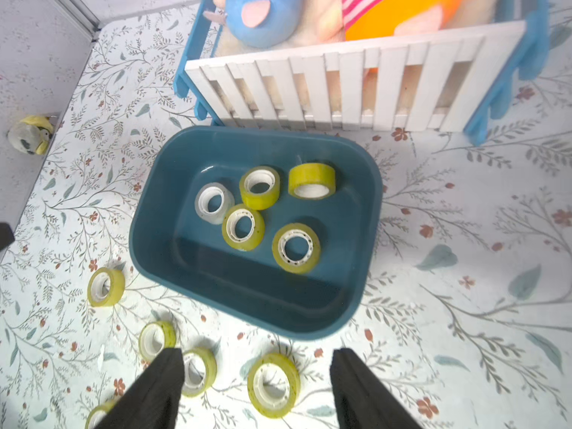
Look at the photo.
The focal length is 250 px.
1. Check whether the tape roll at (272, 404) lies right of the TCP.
yes
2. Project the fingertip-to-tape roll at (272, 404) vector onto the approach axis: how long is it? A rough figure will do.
8cm
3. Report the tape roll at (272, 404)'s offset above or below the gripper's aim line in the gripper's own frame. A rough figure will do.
16cm down
